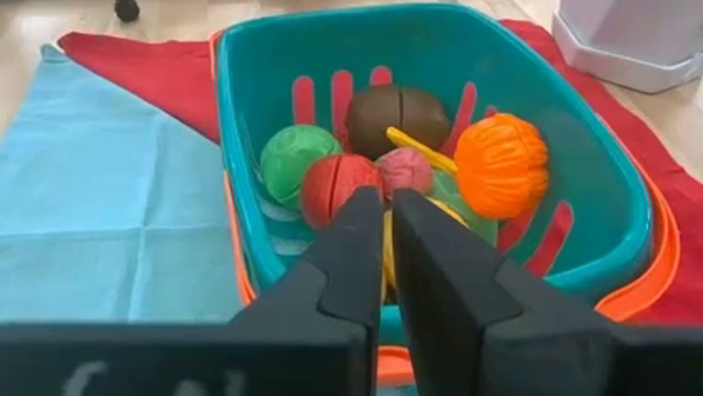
the orange round toy fruit at (501, 149) est. width (centimeters) ... 4.1
Distance (the small rectangular teal plastic basket at (446, 49), the orange round toy fruit at (501, 149)) (centimeters) ... 10.8
sensor-to-small rectangular teal plastic basket distance (centimeters) ... 34.9
the orange round toy fruit at (501, 149) camera distance (centimeters) ... 26.0
